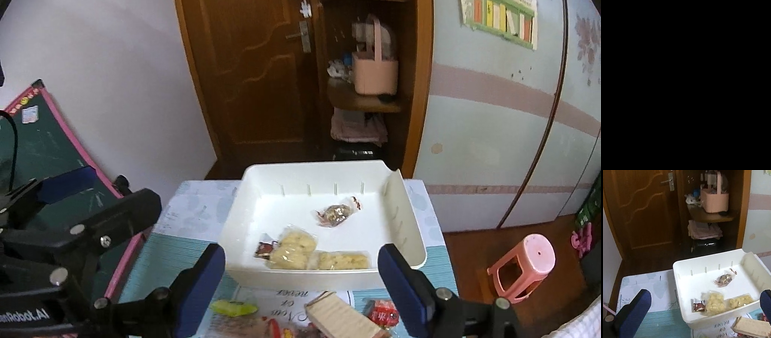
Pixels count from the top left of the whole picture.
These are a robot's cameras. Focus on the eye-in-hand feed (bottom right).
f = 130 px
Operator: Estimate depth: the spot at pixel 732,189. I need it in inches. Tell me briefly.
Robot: From where the picture was taken, the spot at pixel 732,189 is about 31.2 inches away.
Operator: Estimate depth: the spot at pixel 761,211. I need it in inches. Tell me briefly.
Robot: From where the picture was taken, the spot at pixel 761,211 is about 31.5 inches away.
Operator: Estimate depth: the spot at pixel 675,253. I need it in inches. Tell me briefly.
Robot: From where the picture was taken, the spot at pixel 675,253 is about 67.8 inches away.
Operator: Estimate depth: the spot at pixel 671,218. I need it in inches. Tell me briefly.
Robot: From where the picture was taken, the spot at pixel 671,218 is about 56.4 inches away.
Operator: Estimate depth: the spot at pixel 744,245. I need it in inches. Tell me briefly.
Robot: From where the picture was taken, the spot at pixel 744,245 is about 38.3 inches away.
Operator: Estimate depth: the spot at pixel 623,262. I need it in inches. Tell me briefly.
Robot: From where the picture was taken, the spot at pixel 623,262 is about 64.0 inches away.
